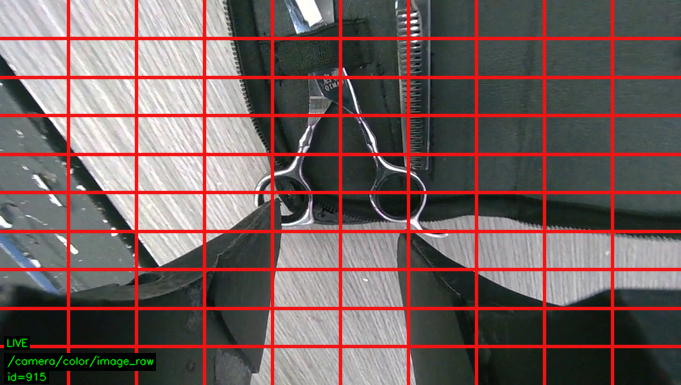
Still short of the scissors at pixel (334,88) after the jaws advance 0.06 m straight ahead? no
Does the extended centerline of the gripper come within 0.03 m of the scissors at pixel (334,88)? no
